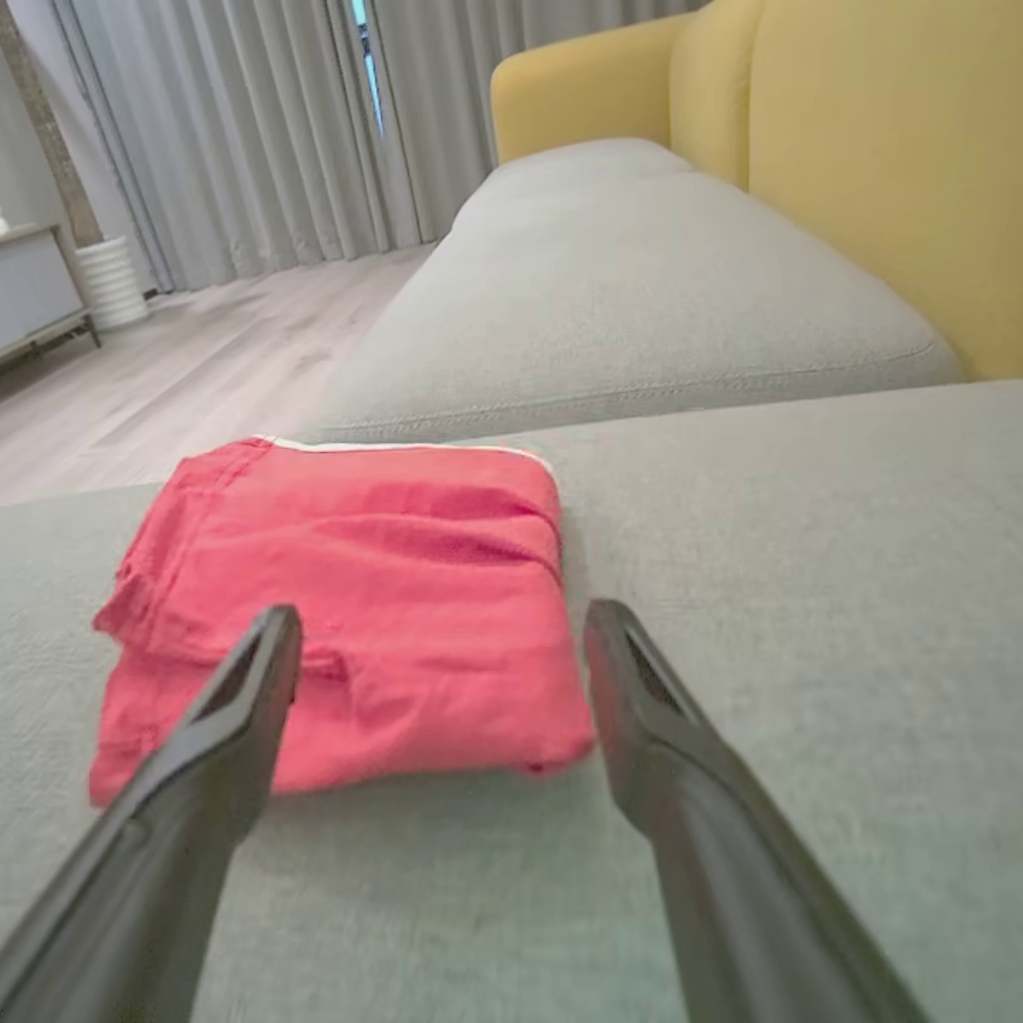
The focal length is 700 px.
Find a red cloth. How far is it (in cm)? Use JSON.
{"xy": [395, 537], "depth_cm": 22.3}
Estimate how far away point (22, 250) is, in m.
2.520
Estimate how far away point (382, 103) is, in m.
3.197
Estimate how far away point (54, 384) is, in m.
2.545
